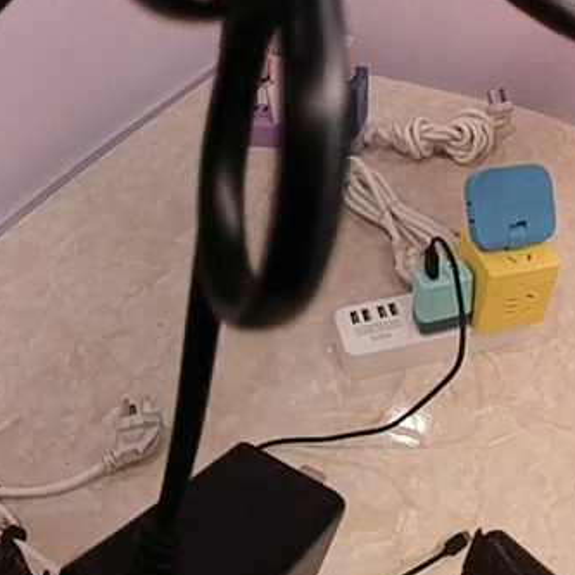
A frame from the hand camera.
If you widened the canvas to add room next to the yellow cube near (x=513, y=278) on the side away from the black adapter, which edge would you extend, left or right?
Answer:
right
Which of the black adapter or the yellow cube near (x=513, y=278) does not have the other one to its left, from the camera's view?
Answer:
the black adapter
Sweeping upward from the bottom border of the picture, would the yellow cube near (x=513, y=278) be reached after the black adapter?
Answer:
yes
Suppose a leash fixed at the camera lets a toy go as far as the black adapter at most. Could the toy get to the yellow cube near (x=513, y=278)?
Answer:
no
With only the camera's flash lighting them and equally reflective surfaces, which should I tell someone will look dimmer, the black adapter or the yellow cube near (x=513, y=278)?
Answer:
the yellow cube
